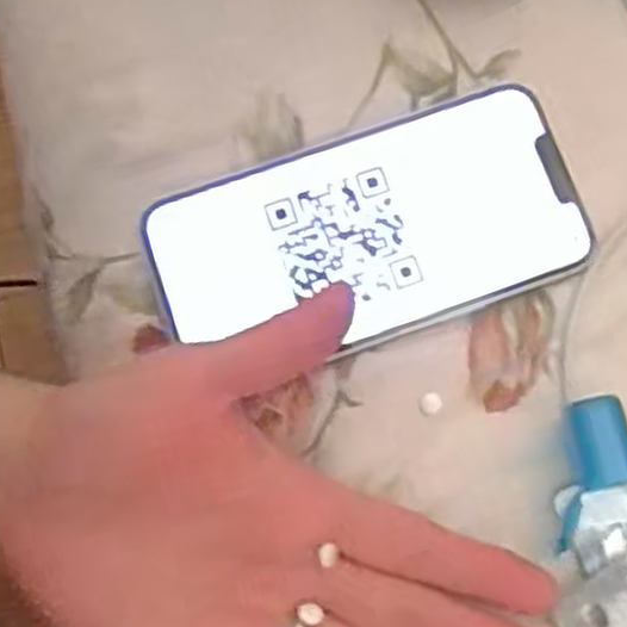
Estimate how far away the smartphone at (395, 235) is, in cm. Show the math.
Opposite edges: (161, 313), (570, 172)
Real span across the view ≈ 14.6 cm
Span in the image = √((570 − 161)² + (313 − 172)²) = 433 px
Focal length ≈ 920 px
Distance from the camera = focal length × real span / span in the image = 920 × 14.6 / 433 = 31.0 cm
